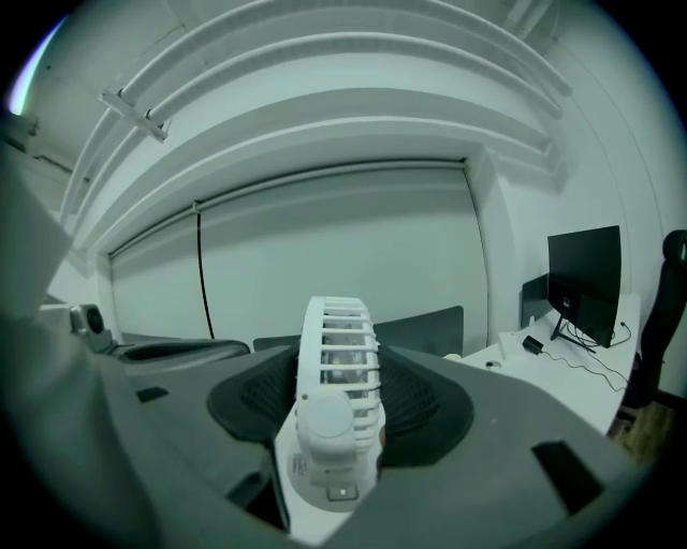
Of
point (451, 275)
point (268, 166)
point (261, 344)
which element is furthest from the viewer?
point (451, 275)

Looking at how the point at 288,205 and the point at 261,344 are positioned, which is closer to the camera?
the point at 261,344

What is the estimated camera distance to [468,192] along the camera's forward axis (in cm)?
79.4

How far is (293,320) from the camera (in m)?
0.801

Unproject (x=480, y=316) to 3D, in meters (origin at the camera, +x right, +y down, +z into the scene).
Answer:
(0.825, 0.279, 0.782)

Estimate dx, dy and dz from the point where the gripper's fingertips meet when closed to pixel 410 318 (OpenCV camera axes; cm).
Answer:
(24.6, 11.9, 42.9)

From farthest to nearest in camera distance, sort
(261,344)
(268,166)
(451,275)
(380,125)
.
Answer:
(451,275) → (268,166) → (380,125) → (261,344)

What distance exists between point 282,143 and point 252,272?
667 mm

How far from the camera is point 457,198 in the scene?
2.607 ft

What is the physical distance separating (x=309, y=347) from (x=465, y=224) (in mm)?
1062

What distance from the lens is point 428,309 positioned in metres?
0.787

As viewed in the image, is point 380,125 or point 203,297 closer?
point 380,125

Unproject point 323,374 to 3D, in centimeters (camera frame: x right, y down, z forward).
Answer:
(-1.0, 5.5, 7.6)

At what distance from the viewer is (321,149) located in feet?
2.185

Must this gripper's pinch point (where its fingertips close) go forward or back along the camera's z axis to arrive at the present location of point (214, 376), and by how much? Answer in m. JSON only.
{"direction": "back", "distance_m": 0.064}

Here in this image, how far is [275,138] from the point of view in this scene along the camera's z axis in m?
0.606

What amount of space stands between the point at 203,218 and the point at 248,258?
466 millimetres

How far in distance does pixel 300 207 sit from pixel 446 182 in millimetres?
859

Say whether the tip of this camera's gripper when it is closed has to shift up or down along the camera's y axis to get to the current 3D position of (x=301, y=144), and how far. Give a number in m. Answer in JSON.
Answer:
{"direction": "up", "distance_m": 0.622}

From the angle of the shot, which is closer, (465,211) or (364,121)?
(364,121)

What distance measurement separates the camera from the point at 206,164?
61.4 cm

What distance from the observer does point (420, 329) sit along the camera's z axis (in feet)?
1.755

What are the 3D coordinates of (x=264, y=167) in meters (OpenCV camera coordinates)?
(-0.407, -0.535, 0.712)

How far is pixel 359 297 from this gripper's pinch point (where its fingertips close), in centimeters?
70.2

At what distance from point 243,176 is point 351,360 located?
1020 millimetres

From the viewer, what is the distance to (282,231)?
2.655 feet

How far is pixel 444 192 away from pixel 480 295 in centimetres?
64.1
